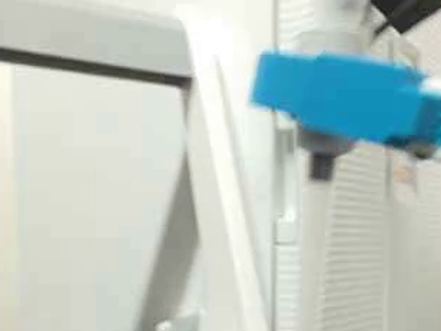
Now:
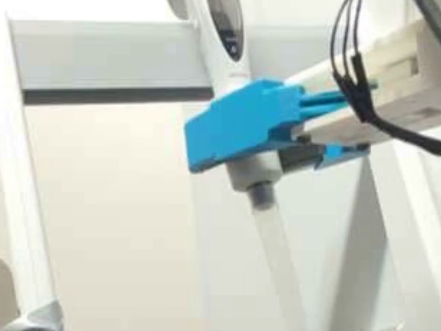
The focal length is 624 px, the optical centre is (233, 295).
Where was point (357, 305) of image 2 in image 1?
[169, 291]
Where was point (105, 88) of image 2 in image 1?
out of view
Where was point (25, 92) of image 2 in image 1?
out of view
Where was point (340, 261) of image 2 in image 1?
[156, 246]
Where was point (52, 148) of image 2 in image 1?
out of view
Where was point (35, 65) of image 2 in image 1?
out of view
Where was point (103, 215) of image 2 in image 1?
out of view
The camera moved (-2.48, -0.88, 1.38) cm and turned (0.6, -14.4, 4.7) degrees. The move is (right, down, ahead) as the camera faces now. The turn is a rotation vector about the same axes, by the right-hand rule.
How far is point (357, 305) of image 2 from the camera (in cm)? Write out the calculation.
Match in image 1: (169, 291)
Lens distortion: small
Corrected for the turn = (169, 291) rotated by (-0.6, 14.4, -4.7) degrees = (327, 296)
Shift in x = 327 - 357 = -30 px
Pixels from centre = 327 - 233 = 94 px
Depth = (focal length * move right - pixels from centre * move ahead) / shift = (624 * (-2.48) - 94 * 1.38) / (-30) = (-1547.52 - 129.72) / (-30) = -1677.24 / (-30) = 55.9 cm
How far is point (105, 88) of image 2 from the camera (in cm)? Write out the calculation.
Match in image 1: out of view, so can't triangulate
Depth by eye ~ 41.2 cm
